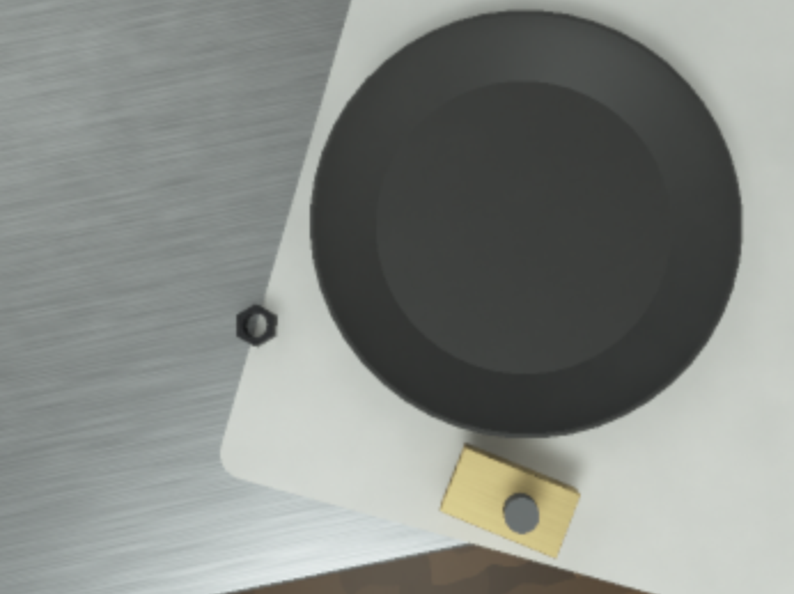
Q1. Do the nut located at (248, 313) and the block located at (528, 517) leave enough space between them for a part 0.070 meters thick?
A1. Yes

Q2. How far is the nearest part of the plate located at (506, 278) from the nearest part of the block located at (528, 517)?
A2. 0.008 meters

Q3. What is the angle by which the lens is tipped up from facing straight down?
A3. 6°

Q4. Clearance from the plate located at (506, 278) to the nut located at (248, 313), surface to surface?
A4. 0.031 meters

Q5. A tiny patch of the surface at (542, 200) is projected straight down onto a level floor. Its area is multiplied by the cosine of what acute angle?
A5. 0°

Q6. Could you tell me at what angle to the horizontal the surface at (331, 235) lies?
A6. 34°

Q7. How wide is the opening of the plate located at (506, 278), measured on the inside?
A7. 0.217 meters

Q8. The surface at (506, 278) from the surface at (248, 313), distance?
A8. 0.136 meters

